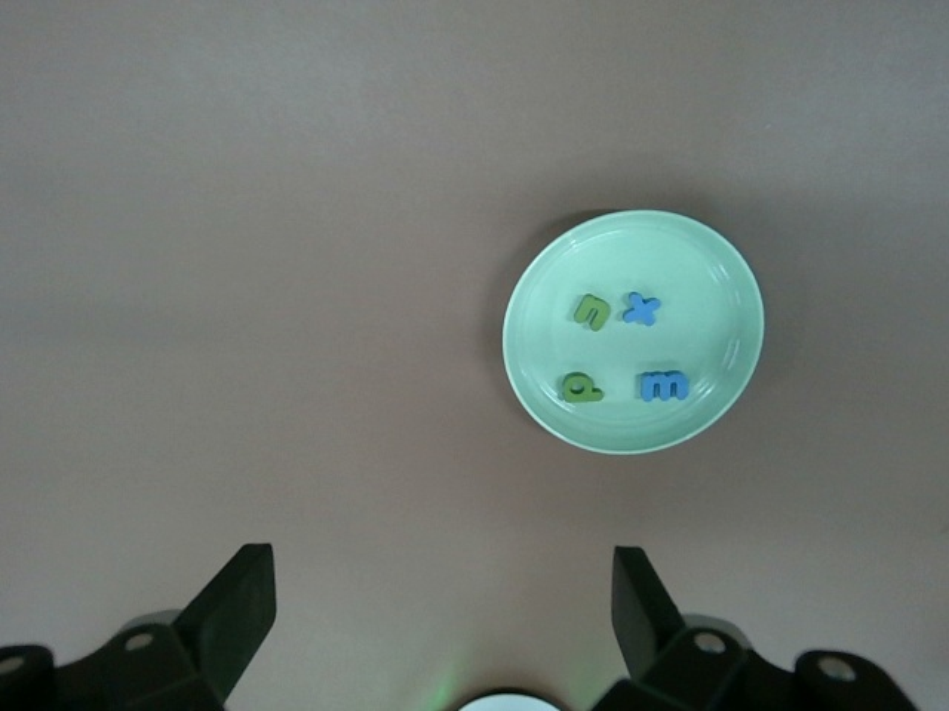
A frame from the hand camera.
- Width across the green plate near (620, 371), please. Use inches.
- approximately 7.8 inches
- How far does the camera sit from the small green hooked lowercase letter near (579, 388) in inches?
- approximately 19.1 inches
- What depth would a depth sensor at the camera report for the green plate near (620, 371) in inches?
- approximately 18.9 inches
